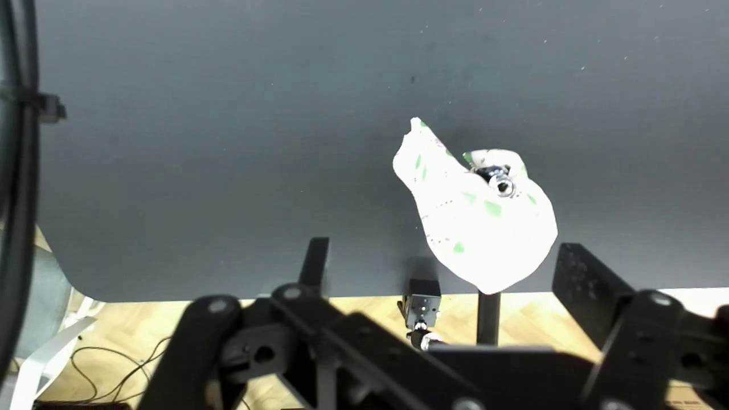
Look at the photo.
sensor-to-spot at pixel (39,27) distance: 46.6 cm
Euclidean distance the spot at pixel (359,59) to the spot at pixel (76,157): 39.4 cm
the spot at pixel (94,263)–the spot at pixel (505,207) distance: 61.9 cm
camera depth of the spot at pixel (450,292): 64.9 cm
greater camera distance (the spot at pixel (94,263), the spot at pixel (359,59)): the spot at pixel (94,263)
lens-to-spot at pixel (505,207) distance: 31.5 cm
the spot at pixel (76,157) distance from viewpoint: 54.9 cm
